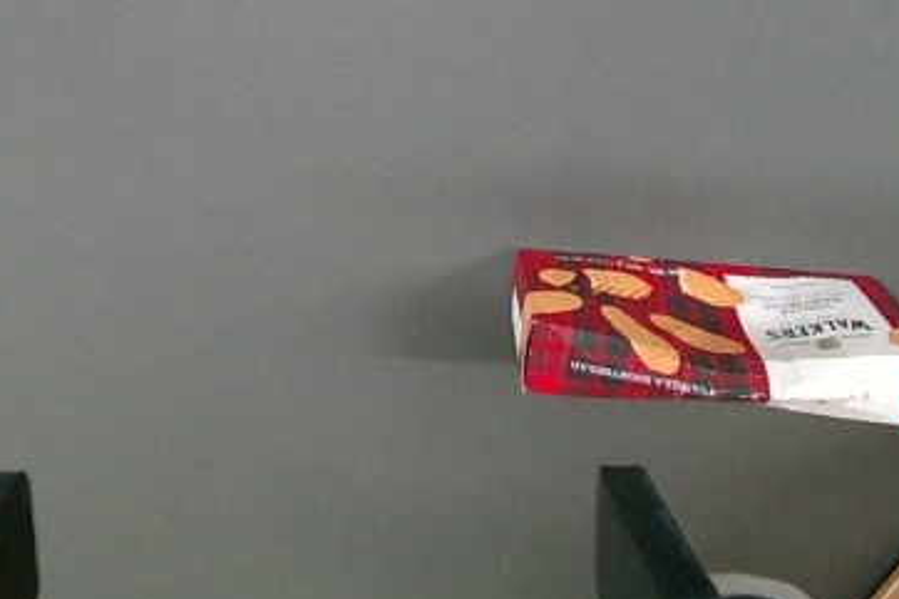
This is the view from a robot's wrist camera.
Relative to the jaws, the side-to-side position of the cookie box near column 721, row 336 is 0.195 meters to the right.
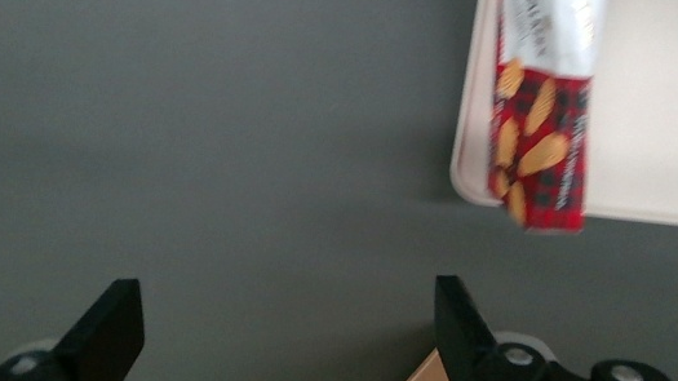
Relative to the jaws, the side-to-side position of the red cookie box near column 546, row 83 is 0.178 meters to the right.
